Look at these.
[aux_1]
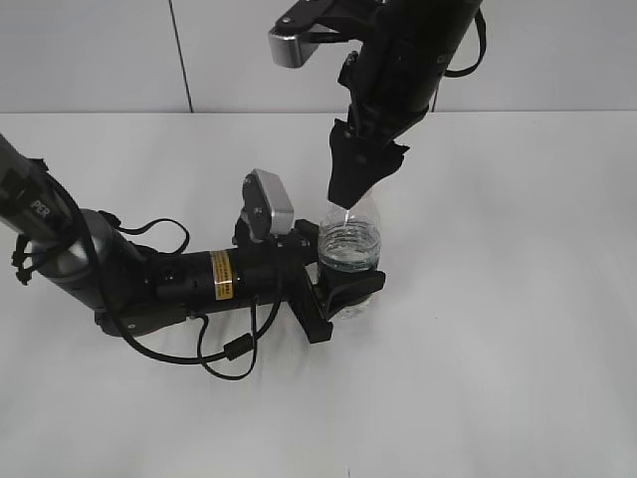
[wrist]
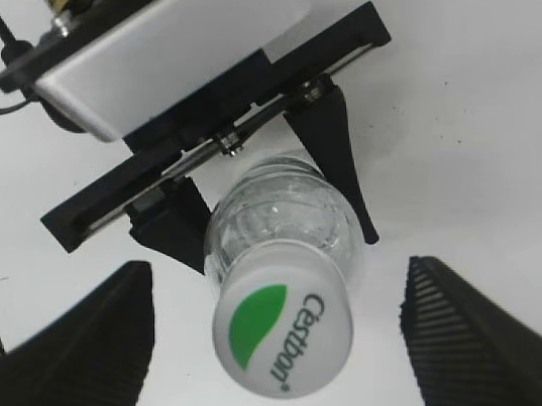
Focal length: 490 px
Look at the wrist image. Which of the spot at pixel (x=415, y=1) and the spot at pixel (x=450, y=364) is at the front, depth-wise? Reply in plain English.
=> That would be the spot at pixel (x=450, y=364).
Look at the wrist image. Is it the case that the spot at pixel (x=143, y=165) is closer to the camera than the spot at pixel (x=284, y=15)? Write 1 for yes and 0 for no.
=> 0
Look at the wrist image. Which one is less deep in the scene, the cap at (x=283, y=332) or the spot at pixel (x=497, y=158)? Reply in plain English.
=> the cap at (x=283, y=332)
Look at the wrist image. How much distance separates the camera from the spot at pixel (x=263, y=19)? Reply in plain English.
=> I'd estimate 120mm.
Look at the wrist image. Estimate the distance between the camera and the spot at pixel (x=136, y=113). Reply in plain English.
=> It's 123mm away.
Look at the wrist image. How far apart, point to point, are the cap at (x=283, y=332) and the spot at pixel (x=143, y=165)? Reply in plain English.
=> About 109mm.
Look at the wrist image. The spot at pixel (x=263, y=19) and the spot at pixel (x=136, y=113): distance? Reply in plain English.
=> Around 39mm.
